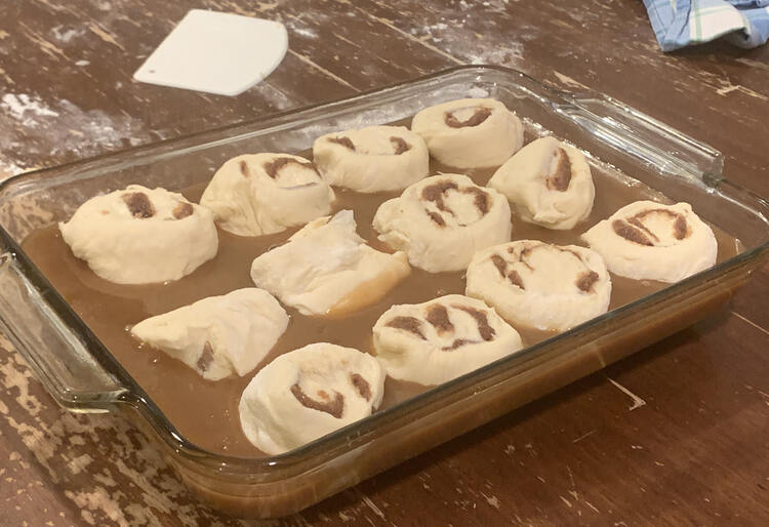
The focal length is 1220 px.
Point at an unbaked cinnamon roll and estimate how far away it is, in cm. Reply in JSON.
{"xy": [441, 338], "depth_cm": 49.9}
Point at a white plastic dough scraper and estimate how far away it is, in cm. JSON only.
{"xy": [215, 52], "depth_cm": 79.9}
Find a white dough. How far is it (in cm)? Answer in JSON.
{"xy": [140, 236], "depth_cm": 54.1}
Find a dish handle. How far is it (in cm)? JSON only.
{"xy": [643, 136], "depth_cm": 65.4}
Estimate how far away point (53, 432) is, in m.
0.51
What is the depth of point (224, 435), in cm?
47.5
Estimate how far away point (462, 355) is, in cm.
49.2
